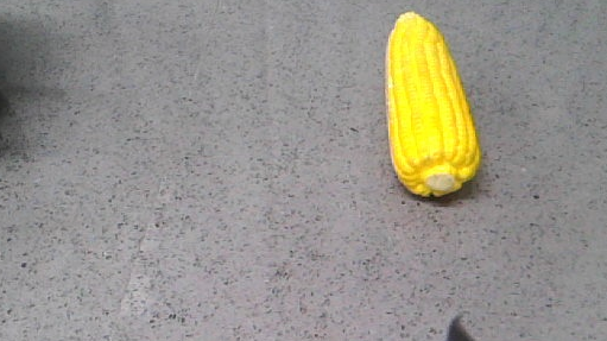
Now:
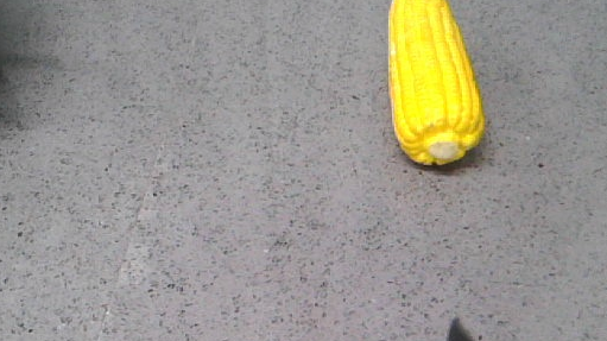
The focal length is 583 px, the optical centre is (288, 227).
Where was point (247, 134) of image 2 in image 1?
[248, 166]
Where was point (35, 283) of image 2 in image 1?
[38, 314]
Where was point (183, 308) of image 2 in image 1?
[184, 339]
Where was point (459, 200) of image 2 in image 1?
[456, 231]
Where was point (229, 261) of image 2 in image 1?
[230, 292]
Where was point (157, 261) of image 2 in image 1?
[159, 292]
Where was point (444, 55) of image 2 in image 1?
[441, 89]
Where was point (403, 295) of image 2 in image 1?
[402, 326]
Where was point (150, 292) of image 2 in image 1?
[151, 323]
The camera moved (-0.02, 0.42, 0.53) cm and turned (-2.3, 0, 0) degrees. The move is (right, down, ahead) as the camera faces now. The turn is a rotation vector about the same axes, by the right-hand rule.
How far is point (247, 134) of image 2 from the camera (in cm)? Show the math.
Same point in image 1: (248, 166)
Lens distortion: small
With the camera's turn undone = (248, 166) rotated by (2.3, 0, 0) degrees = (248, 142)
Disparity in y = 142 - 134 = 8 px, too small to triangulate
Estimated depth ≈ 38.1 cm
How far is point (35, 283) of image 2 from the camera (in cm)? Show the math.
Same point in image 1: (38, 314)
Lens distortion: small
With the camera's turn undone = (38, 314) rotated by (2.3, 0, 0) degrees = (39, 290)
Disparity in y = 290 - 283 = 7 px, too small to triangulate
Estimated depth ≈ 30.8 cm
